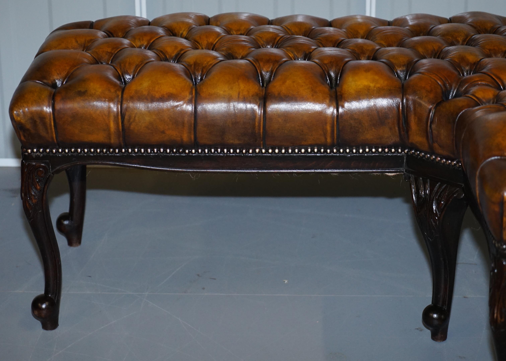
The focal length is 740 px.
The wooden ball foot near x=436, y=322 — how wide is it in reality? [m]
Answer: roughly 0.04 m
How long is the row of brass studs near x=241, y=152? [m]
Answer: roughly 0.70 m
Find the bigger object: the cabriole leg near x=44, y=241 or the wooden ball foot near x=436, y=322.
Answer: the cabriole leg
